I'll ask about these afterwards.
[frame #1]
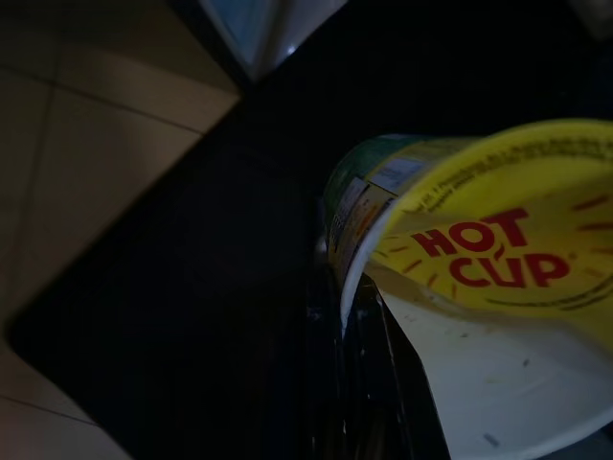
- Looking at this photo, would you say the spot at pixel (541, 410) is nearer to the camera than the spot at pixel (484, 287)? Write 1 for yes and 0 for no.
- 1
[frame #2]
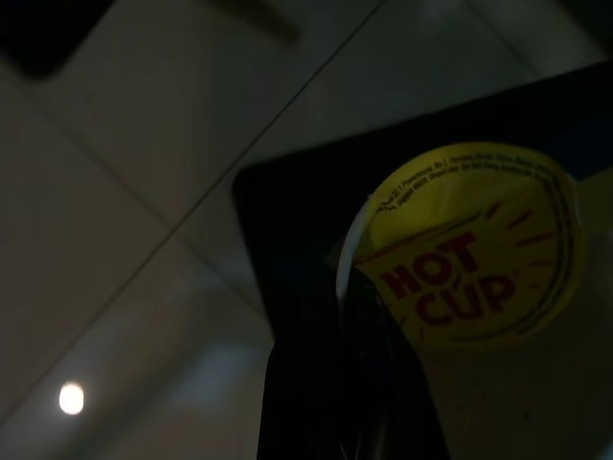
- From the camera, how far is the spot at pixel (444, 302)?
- 142 mm
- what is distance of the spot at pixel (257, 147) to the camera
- 631 mm
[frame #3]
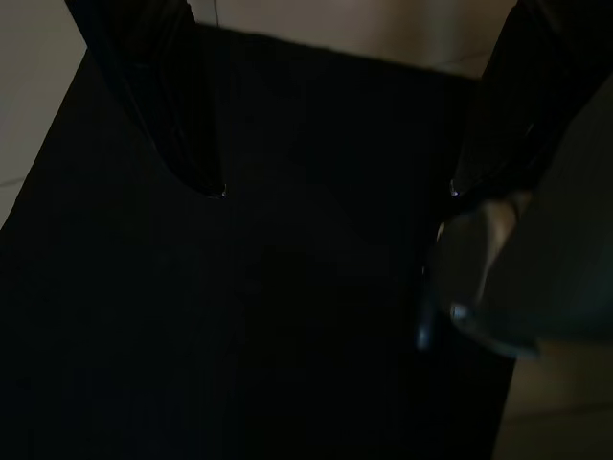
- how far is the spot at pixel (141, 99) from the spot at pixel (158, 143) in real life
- 12 mm
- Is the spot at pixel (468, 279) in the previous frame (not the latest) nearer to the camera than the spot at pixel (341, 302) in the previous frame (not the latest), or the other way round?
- The spot at pixel (341, 302) in the previous frame (not the latest)
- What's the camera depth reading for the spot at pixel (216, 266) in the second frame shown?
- 633 mm
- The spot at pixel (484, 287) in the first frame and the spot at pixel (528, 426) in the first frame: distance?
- 46 mm
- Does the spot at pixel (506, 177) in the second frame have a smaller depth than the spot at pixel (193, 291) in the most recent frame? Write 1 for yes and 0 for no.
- 1
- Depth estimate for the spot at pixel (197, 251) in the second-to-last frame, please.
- 630 mm
